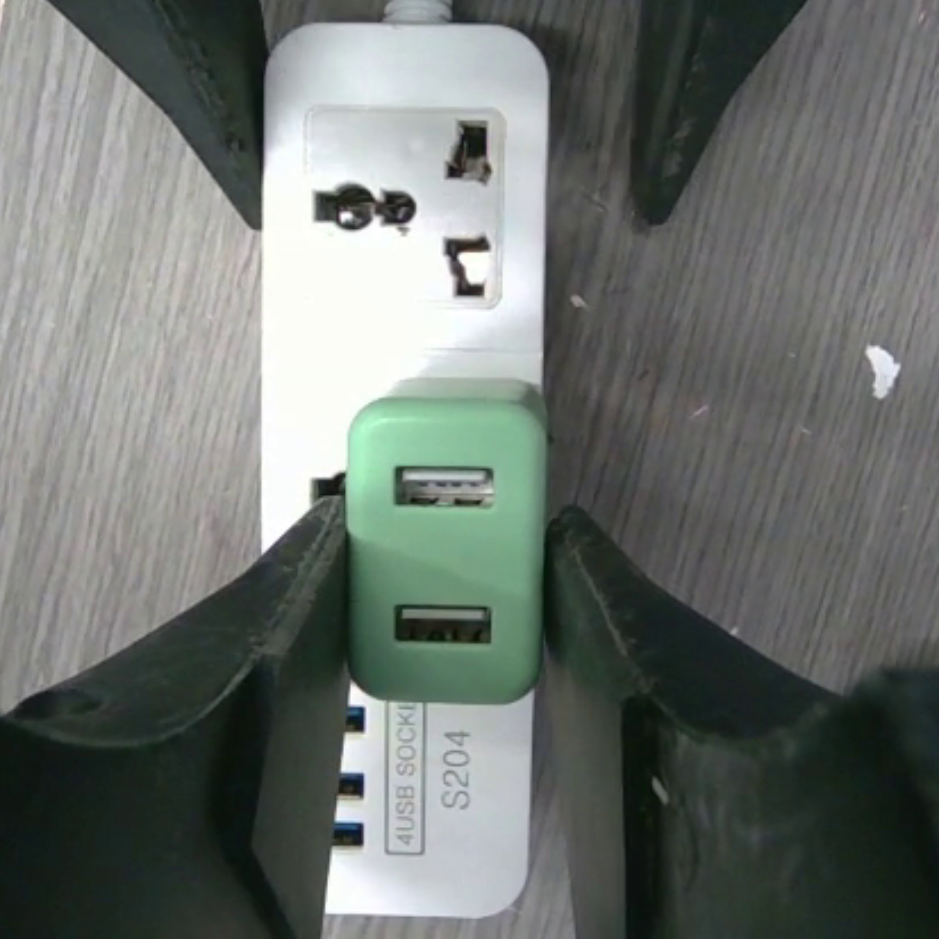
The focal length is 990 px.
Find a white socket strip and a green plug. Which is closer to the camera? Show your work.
White socket strip: at (408, 107), depth ≈ 16.2 cm
Green plug: at (446, 439), depth ≈ 12.4 cm
Comparison: 12.4 < 16.2
Closer to the camera: green plug
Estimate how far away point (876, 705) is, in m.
0.03
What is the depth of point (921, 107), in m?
0.19
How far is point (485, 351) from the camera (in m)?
0.16
